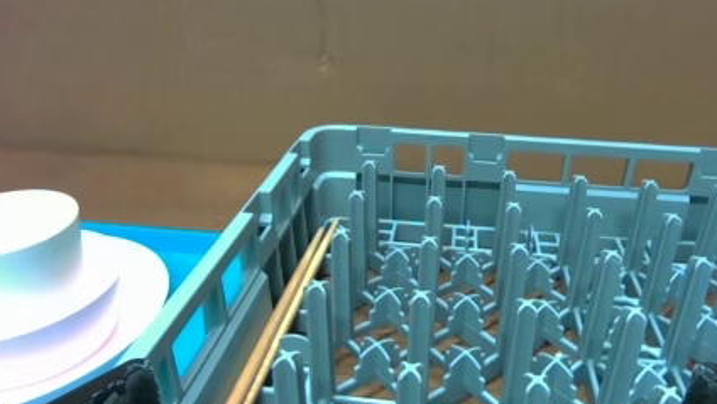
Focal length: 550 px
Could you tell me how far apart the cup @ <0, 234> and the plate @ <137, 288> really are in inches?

3.6 in

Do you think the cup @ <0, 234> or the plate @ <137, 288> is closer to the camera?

the cup

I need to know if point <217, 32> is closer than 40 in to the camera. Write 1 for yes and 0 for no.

1

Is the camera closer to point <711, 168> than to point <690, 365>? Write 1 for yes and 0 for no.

0

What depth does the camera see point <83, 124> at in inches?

26.5 in

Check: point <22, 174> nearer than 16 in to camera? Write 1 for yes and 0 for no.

0

